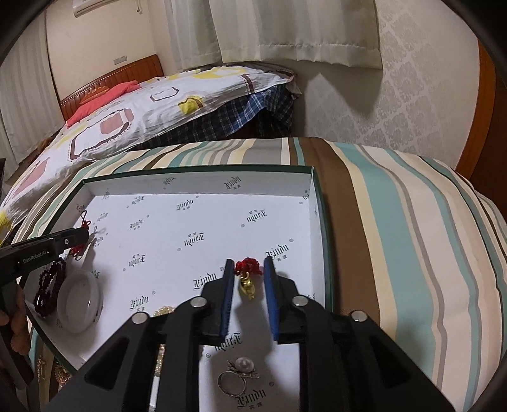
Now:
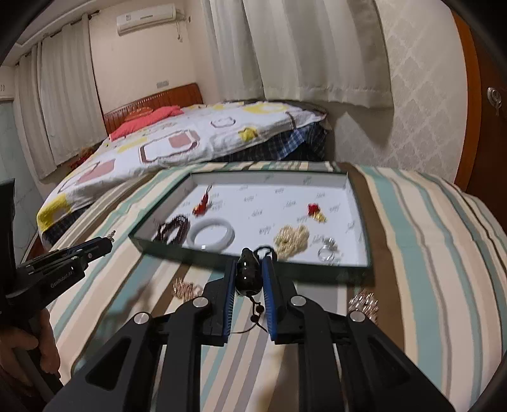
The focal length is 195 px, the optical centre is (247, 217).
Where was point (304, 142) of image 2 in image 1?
[264, 109]
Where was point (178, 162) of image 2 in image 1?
[105, 152]
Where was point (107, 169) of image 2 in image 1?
[40, 172]
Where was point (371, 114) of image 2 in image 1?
[352, 76]
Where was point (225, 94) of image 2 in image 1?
[181, 62]
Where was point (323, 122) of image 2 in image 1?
[290, 85]
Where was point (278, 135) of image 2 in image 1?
[231, 103]
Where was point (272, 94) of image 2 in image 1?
[229, 57]
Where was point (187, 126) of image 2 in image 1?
[126, 104]
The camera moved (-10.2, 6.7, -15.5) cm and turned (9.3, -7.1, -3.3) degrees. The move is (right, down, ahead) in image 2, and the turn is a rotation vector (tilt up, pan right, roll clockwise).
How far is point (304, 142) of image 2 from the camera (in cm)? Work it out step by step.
In image 1: (264, 109)
Lens distortion: too large to triangulate
Estimated depth ≈ 81.0 cm
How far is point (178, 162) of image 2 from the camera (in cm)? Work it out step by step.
In image 1: (105, 152)
Lens distortion: too large to triangulate
Estimated depth ≈ 67.7 cm
